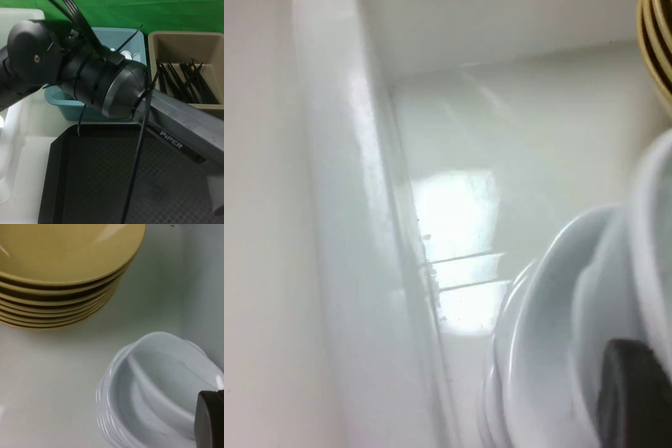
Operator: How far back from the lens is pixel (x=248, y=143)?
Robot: roughly 40.5 centimetres
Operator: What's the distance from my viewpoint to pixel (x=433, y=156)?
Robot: roughly 38.6 centimetres
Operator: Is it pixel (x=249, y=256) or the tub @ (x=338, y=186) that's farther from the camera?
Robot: pixel (x=249, y=256)
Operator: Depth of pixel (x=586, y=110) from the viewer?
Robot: roughly 39.9 centimetres
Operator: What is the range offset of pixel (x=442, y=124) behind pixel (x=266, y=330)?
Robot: roughly 6.6 centimetres
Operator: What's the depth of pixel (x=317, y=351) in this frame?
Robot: roughly 32.6 centimetres
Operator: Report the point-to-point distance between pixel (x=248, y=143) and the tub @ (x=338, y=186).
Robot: roughly 22.3 centimetres
